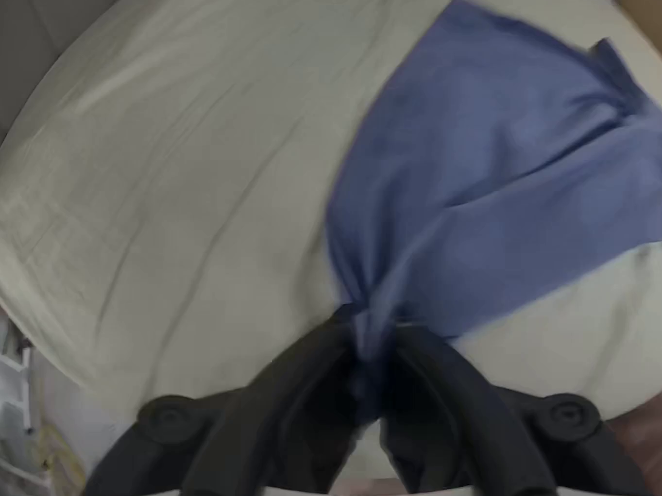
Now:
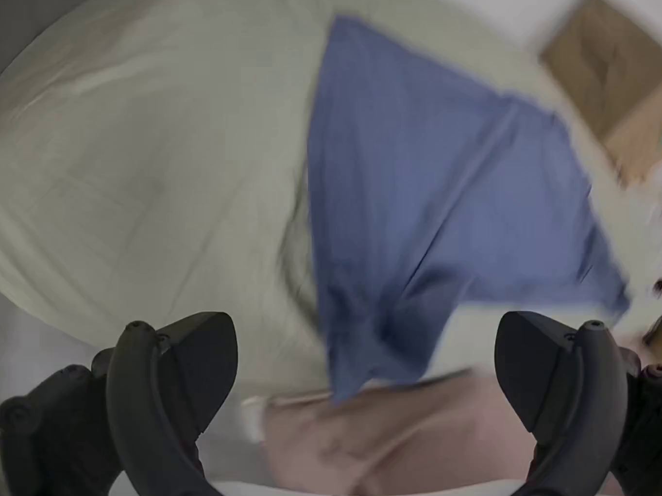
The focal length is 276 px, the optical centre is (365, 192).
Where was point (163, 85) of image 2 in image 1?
[167, 80]
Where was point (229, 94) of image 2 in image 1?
[241, 74]
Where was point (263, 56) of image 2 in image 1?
[286, 23]
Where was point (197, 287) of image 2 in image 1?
[192, 338]
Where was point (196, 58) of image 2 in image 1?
[207, 42]
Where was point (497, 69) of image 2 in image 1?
[580, 15]
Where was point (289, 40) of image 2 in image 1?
[320, 0]
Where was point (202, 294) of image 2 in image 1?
[198, 348]
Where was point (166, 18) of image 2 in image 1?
[179, 9]
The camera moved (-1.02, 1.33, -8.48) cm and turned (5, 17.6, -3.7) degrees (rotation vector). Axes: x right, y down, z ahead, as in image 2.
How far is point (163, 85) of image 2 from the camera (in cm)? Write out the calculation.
In image 1: (167, 80)
Lens distortion: too large to triangulate
Depth by eye ≈ 22.2 cm
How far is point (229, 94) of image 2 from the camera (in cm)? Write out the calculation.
In image 1: (241, 74)
Lens distortion: too large to triangulate
Depth by eye ≈ 24.7 cm
